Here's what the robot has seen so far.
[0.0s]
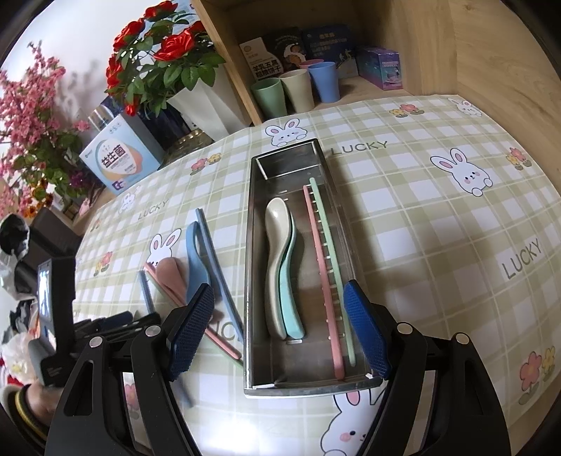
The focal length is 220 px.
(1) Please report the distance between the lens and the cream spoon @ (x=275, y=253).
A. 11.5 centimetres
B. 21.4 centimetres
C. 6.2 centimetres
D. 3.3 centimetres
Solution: B
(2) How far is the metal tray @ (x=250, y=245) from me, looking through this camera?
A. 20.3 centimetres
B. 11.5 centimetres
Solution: A
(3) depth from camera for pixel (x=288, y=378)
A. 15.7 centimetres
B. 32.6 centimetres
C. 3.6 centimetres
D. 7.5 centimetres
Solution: A
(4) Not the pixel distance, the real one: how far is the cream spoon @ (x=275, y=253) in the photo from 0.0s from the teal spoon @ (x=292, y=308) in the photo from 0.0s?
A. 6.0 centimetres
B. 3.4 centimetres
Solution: A
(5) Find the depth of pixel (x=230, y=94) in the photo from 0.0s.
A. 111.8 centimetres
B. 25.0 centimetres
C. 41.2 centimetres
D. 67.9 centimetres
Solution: C
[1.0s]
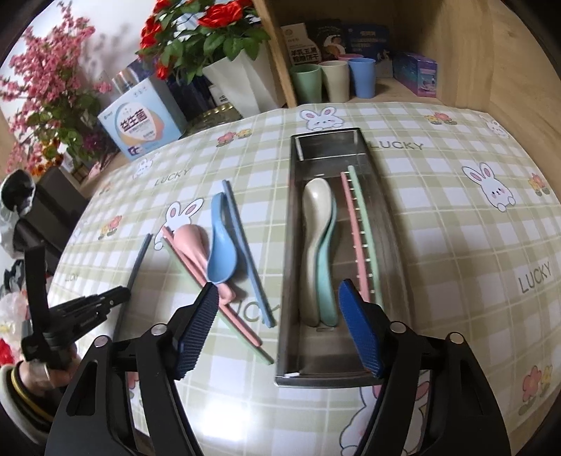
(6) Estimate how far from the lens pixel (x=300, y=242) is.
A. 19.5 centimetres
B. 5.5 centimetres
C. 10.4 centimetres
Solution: A
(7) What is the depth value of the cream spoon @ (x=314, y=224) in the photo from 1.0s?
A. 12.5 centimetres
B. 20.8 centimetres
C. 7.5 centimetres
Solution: B
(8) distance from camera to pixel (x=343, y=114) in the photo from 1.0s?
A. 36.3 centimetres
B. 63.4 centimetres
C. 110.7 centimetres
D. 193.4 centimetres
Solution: A
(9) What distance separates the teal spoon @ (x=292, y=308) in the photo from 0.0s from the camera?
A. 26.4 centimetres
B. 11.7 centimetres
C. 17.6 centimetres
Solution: C
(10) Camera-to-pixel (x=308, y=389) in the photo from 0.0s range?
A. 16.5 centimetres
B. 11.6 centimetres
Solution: B
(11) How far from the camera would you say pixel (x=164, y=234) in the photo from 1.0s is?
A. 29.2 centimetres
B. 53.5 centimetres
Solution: A
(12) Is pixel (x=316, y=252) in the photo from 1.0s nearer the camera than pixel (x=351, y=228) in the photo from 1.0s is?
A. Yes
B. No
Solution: A
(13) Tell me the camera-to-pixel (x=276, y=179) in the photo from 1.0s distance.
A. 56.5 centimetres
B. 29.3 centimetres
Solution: B
